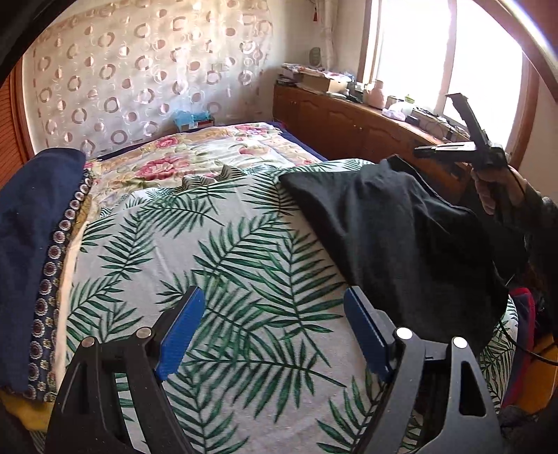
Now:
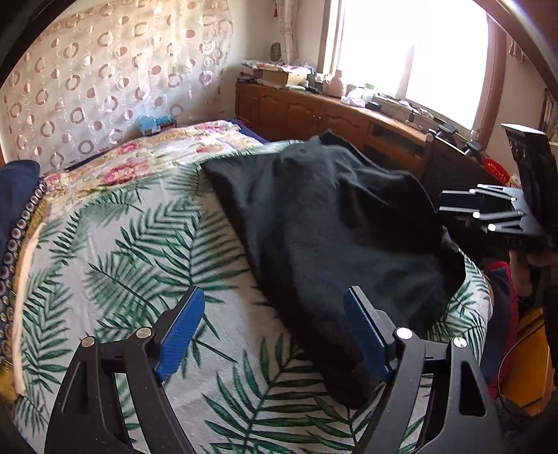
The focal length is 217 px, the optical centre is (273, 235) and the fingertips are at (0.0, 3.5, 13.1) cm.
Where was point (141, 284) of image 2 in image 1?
[238, 312]
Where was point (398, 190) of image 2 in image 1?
[462, 225]
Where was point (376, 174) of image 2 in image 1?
[442, 207]
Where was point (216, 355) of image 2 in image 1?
[328, 382]
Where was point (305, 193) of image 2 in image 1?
[395, 224]
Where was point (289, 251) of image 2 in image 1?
[390, 282]
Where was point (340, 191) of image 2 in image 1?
[417, 223]
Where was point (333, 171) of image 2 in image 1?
[410, 202]
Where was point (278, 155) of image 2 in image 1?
[356, 177]
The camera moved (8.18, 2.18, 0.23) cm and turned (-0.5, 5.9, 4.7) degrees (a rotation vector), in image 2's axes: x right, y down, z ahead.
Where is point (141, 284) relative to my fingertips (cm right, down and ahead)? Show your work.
Match in image 1: (238, 312)
Lens distortion: too large to triangulate
Depth: about 17.2 cm
Right of the camera: about -12.4 cm
Down from the camera: about 4.6 cm
From the fingertips = (right, down, depth) - fingertips = (-12.4, 4.6, 17.2) - (0.0, 3.5, 13.1) = (-12.4, 1.1, 4.1) cm
Between the fingers? no
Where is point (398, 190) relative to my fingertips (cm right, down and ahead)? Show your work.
Match in image 1: (462, 225)
Lens distortion: too large to triangulate
Depth: about 24.1 cm
Right of the camera: about 16.1 cm
Down from the camera: about -5.8 cm
From the fingertips = (right, down, depth) - fingertips = (16.1, -5.8, 24.1) - (0.0, 3.5, 13.1) = (16.1, -9.3, 11.0) cm
Between the fingers? no
